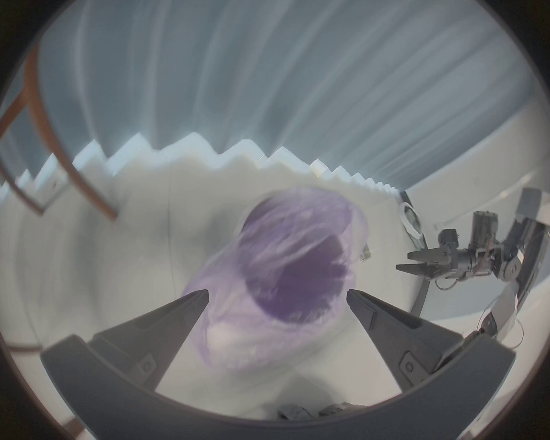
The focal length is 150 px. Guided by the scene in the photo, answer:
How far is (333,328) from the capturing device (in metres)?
0.459

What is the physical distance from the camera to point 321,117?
1.650ft

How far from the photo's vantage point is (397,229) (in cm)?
109.9

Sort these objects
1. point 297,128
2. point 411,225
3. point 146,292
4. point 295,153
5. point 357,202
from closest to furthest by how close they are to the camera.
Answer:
point 146,292 < point 297,128 < point 295,153 < point 357,202 < point 411,225

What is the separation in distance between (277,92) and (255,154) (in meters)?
0.267

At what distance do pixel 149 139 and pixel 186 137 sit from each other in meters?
0.151

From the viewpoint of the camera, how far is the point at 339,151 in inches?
27.10

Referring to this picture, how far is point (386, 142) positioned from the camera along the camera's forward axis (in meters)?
0.636

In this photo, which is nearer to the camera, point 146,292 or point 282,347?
point 146,292

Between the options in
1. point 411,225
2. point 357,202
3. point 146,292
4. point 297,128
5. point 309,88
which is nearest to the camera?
point 146,292

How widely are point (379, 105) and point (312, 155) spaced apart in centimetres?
37.1

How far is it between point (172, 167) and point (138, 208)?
172mm

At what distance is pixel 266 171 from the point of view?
1.963 feet

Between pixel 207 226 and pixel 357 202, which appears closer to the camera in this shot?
pixel 207 226

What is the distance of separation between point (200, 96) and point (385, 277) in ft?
4.043

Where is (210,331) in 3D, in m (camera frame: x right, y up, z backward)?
(-0.162, -0.278, -0.298)

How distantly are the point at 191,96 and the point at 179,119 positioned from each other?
0.081 meters

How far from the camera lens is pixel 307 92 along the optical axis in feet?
1.195

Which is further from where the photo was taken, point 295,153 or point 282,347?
point 295,153

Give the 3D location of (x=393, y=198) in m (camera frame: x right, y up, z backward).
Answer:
(1.266, 0.231, -1.319)

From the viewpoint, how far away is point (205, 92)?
1.074ft

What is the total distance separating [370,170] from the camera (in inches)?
36.24

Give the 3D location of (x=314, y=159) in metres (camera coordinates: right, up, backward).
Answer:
(0.190, 0.298, -0.680)
